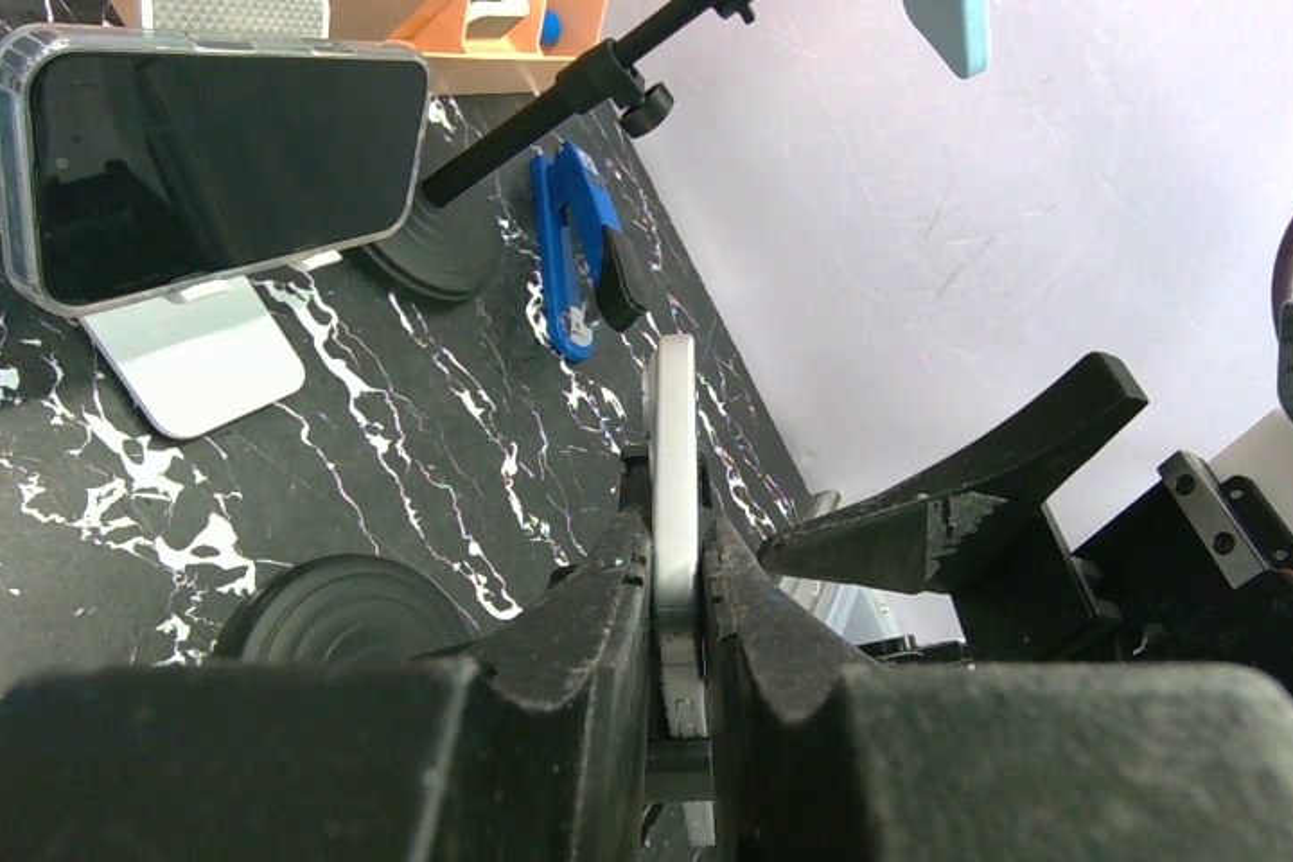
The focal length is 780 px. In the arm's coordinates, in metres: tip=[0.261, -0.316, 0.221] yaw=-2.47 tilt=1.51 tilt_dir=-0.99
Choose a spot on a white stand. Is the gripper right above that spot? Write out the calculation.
White stand: at (202, 358)
Spot straight below the gripper: (155, 699)
Gap right in the picture: about -0.030 m (measured parallel to the ground, though from here the point appears right of the landing spot)
Gap up in the picture: about 0.121 m
Picture right, in the arm's axes = (cos(yaw), sin(yaw)) = (cos(-2.47), sin(-2.47)) = (-0.783, -0.622)
Picture up, in the arm's axes = (-sin(yaw), cos(yaw)) = (0.622, -0.783)
Move = gap right * picture right + gap up * picture up = -0.030 * (-0.783, -0.622) + 0.121 * (0.622, -0.783) = (0.099, -0.076) m
Target = tip + move = (0.261, -0.316) + (0.099, -0.076) = (0.360, -0.392) m
Length of the move = sqrt(0.099^2 + (-0.076)^2) = 0.125 m
Lined up (within 0.02 m)? 0.125 >= 0.02, so no
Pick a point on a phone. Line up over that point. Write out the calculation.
Phone: at (207, 157)
Spot straight below the gripper: (155, 699)
Gap right in the picture: about -0.074 m (measured parallel to the ground, though from here the point appears right of the landing spot)
Gap up in the picture: about 0.128 m
Picture right, in the arm's axes = (cos(yaw), sin(yaw)) = (cos(-2.47), sin(-2.47)) = (-0.783, -0.622)
Picture up, in the arm's axes = (-sin(yaw), cos(yaw)) = (0.622, -0.783)
Move = gap right * picture right + gap up * picture up = -0.074 * (-0.783, -0.622) + 0.128 * (0.622, -0.783) = (0.138, -0.054) m
Target = tip + move = (0.261, -0.316) + (0.138, -0.054) = (0.399, -0.370) m
Length of the move = sqrt(0.138^2 + (-0.054)^2) = 0.148 m
Lined up before moving (within 0.02 m)? 0.148 >= 0.02, so no
